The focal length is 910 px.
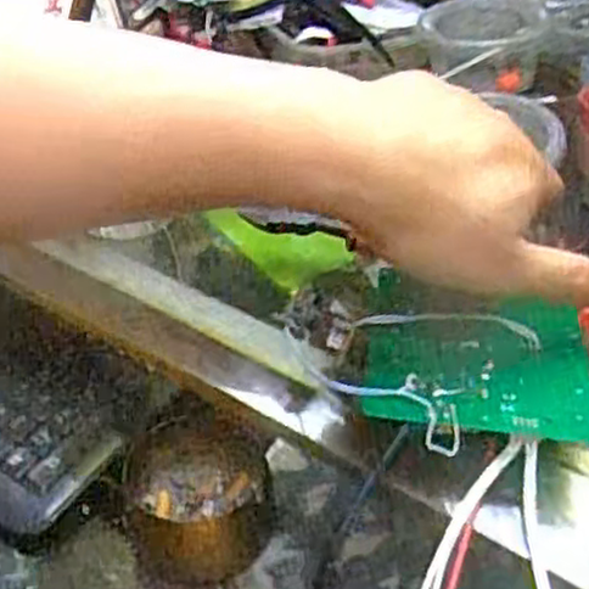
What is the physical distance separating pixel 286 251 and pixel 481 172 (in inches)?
7.11

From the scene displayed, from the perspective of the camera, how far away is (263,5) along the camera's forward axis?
598 mm

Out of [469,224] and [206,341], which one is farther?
[206,341]

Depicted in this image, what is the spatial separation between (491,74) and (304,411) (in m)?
0.27

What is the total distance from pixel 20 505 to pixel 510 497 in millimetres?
281

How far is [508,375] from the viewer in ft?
1.29

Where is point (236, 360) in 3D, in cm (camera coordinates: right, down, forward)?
(-2.8, 3.2, 43.7)

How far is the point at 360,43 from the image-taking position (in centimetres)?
59.0

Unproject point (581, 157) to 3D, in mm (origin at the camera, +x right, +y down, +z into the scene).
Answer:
(155, -75, 502)

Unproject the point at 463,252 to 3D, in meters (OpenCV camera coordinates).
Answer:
(0.066, -0.017, 0.364)

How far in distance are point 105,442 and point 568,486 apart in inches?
10.64

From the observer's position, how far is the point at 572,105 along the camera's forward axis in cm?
53.1

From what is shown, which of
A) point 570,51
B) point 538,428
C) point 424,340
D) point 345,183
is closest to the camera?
point 345,183

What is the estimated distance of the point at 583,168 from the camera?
0.51m

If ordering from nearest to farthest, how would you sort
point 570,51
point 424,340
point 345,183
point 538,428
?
1. point 345,183
2. point 538,428
3. point 424,340
4. point 570,51

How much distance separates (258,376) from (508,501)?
126 millimetres

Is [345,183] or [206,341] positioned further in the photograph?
[206,341]

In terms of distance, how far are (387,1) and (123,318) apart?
1.016 ft

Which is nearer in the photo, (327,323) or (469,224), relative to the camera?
(469,224)

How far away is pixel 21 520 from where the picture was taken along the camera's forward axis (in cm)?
50.6

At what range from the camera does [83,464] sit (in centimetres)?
52.4

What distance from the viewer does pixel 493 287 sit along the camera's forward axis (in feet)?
1.25

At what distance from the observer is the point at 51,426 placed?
21.45 inches
